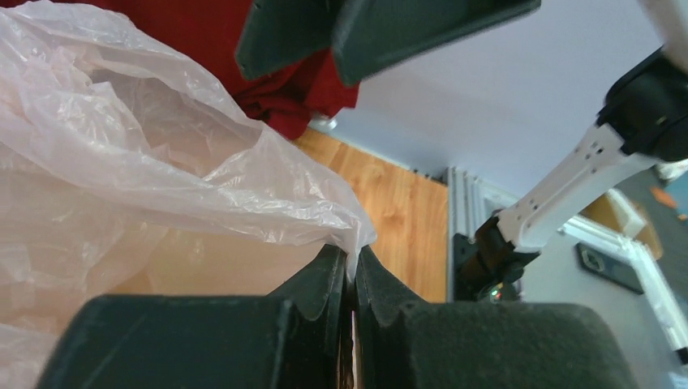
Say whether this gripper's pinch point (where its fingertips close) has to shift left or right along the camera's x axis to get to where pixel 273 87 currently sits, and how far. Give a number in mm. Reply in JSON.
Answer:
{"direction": "left", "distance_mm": 141}

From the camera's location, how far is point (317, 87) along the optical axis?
2.000ft

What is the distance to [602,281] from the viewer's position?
0.760 m

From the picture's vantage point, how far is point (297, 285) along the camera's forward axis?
0.292 feet

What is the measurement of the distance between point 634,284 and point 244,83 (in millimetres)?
937

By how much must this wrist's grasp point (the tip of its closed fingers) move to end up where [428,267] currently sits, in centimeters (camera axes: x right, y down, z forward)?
(14.0, 10.4, 47.1)

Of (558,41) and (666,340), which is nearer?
(558,41)

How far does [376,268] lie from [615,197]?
6.944 ft

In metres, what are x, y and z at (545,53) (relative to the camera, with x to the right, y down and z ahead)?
(0.355, -0.262, 0.630)

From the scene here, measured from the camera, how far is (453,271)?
62.5 centimetres

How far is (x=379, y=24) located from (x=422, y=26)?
0.059 feet

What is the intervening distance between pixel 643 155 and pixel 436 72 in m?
0.409

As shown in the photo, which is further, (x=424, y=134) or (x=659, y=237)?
(x=659, y=237)

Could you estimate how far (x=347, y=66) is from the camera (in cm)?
10.2

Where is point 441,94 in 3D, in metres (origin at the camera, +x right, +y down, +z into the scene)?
(0.189, -0.214, 0.722)

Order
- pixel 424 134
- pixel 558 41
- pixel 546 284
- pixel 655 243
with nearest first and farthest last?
pixel 558 41, pixel 546 284, pixel 424 134, pixel 655 243

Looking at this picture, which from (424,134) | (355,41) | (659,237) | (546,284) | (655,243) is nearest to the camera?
(355,41)

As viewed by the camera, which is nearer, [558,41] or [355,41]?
[355,41]

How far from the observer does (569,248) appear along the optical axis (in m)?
0.798

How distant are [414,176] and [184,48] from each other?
1.648ft

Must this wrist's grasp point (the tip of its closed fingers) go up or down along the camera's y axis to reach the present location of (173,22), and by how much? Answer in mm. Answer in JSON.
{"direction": "up", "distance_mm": 262}

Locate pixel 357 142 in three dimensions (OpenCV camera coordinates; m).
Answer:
(0.017, -0.132, 0.826)

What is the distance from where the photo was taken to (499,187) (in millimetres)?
864

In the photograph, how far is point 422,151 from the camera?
83.5 cm

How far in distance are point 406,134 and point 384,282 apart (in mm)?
743

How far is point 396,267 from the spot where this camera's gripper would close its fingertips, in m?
0.463

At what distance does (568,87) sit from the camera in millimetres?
665
